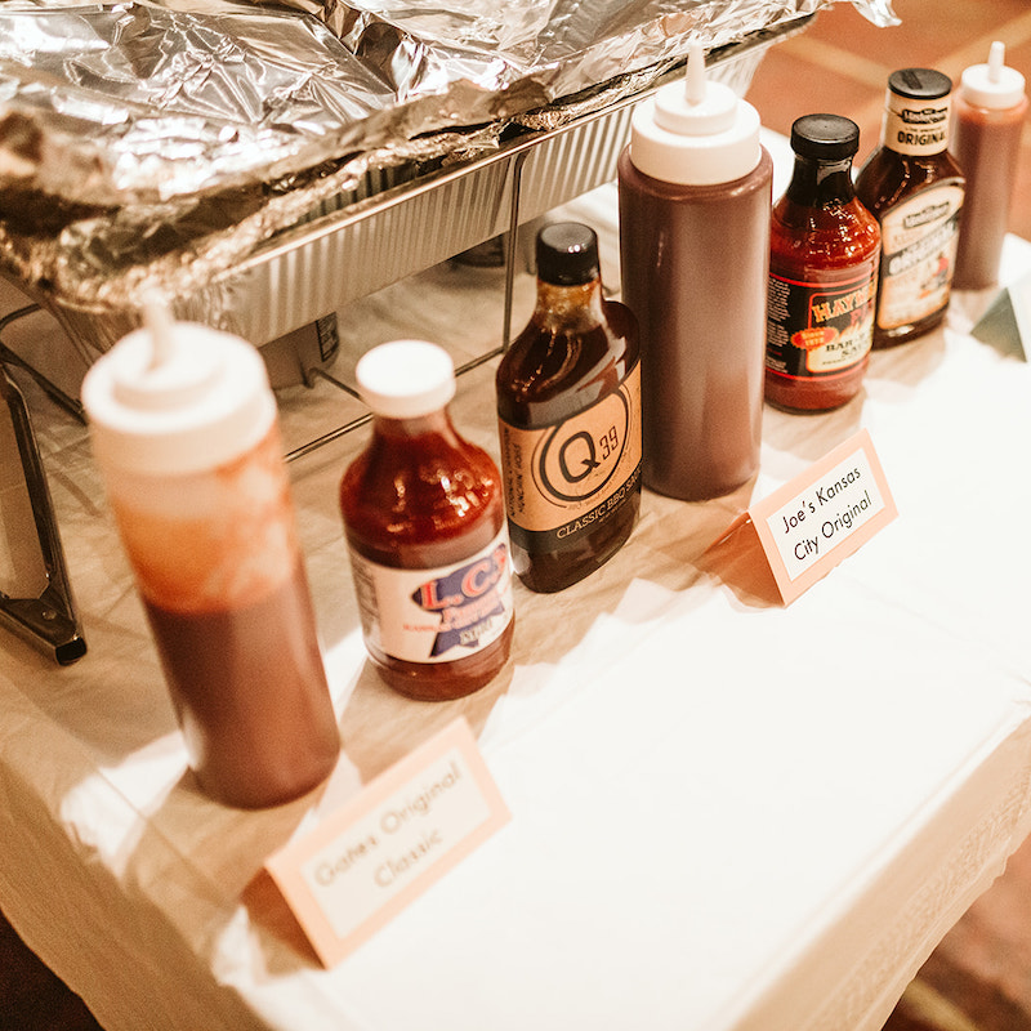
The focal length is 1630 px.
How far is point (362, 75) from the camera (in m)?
0.92
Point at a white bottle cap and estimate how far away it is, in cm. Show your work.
Pixel: (177, 397)
Edge pixels: (83, 407), (269, 389)
Apparent size = √((269 - 83)² + (407 - 389)²) = 187 px
Physical size ≈ 6.8 cm
Distance = focal length × physical size / apparent size = 1630 × 6.8 / 187 = 59.3 cm
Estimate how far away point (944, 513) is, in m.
0.96
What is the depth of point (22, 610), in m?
0.83
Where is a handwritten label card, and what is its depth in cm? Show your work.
Pixel: (389, 843)
Edge pixels: (299, 923), (482, 759)
Apparent size = √((482 - 299)² + (923 - 759)²) = 246 px
Physical size ≈ 10.7 cm
Distance = focal length × physical size / apparent size = 1630 × 10.7 / 246 = 70.9 cm
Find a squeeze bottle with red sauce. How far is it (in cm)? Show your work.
Pixel: (217, 553)
Edge pixels: (152, 308), (277, 804)
Apparent size = √((277 - 152)² + (804 - 308)²) = 512 px
Physical size ≈ 20.0 cm
Distance = focal length × physical size / apparent size = 1630 × 20.0 / 512 = 63.7 cm
